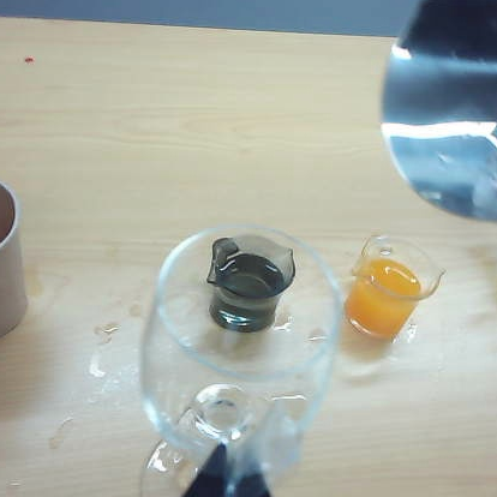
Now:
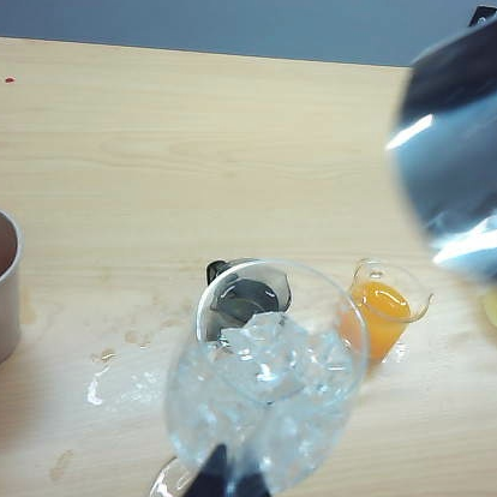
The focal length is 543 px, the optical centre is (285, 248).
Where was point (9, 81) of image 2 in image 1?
[28, 60]
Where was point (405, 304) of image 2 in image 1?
[415, 281]
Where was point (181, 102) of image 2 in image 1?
[198, 79]
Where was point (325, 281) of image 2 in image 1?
[336, 259]
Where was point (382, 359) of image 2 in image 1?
[392, 339]
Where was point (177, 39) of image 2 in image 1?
[209, 21]
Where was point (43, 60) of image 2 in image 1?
[62, 39]
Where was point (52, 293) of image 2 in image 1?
[59, 267]
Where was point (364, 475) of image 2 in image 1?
[366, 455]
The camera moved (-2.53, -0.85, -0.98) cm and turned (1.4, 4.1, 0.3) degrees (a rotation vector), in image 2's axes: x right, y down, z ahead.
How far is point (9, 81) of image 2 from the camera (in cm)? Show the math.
In image 1: (28, 60)
Lens distortion: small
Without the rotation = (28, 60) rotated by (-1.4, -4.1, -0.3) degrees = (-20, 69)
Shift in x = -20 − 9 = -29 px
Pixels from centre = -20 − 285 = -305 px
Depth = (focal length × move right − pixels from centre × move ahead) ÷ shift = (543 × (-2.53) − (-305) × (-0.98)) ÷ (-29) = (-1373.79 − 298.9) ÷ (-29) = -1672.69 ÷ (-29) = 57.7 cm
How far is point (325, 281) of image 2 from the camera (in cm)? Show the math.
In image 1: (336, 259)
Lens distortion: small
Without the rotation = (336, 259) rotated by (-1.4, -4.1, -0.3) degrees = (297, 272)
Shift in x = 297 − 325 = -28 px
Pixels from centre = 297 − 285 = 12 px
Depth = (focal length × move right − pixels from centre × move ahead) ÷ shift = (543 × (-2.53) − 12 × (-0.98)) ÷ (-28) = (-1373.79 − (-11.76)) ÷ (-28) = -1362.03 ÷ (-28) = 48.6 cm
